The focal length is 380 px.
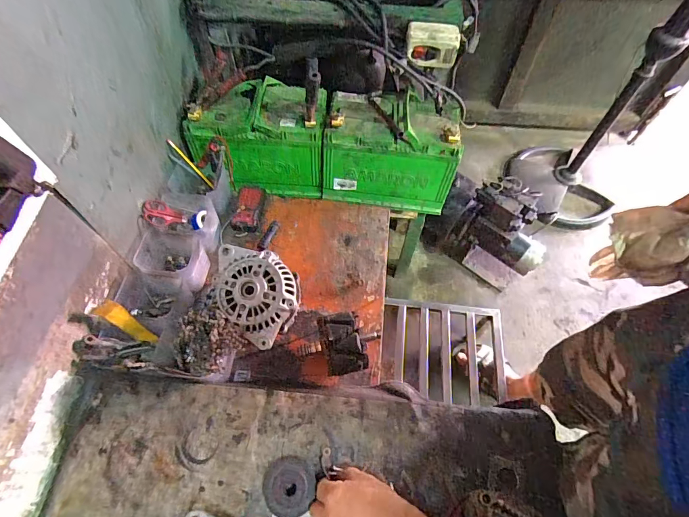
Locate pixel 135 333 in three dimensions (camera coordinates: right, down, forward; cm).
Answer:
(-35.1, 12.7, 64.2)

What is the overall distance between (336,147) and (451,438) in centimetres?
60.0

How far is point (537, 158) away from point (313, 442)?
1.51 m

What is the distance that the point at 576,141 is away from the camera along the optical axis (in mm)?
1709

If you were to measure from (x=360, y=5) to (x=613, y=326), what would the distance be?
73.5 centimetres

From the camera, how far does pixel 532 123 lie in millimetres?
1675

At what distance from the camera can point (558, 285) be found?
128.3 centimetres

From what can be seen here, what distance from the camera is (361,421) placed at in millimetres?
582

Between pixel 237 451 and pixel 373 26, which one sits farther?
pixel 373 26

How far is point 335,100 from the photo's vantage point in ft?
2.92

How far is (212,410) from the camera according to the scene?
0.59 meters

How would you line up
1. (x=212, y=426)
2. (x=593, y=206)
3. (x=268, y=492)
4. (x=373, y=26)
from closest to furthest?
(x=268, y=492) → (x=212, y=426) → (x=373, y=26) → (x=593, y=206)

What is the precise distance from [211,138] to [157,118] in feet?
0.35

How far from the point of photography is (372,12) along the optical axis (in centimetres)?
74.8

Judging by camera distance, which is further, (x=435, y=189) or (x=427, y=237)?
(x=427, y=237)

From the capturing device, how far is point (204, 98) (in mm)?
826

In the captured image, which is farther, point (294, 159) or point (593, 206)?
point (593, 206)

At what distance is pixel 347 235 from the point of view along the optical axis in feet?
2.78

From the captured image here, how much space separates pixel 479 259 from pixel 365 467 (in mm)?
935

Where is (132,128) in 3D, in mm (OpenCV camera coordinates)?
(-380, -233, 684)

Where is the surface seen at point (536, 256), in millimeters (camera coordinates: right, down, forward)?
(597, -7, 1188)

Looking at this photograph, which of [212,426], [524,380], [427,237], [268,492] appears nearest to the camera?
[268,492]

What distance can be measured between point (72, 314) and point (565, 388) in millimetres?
868
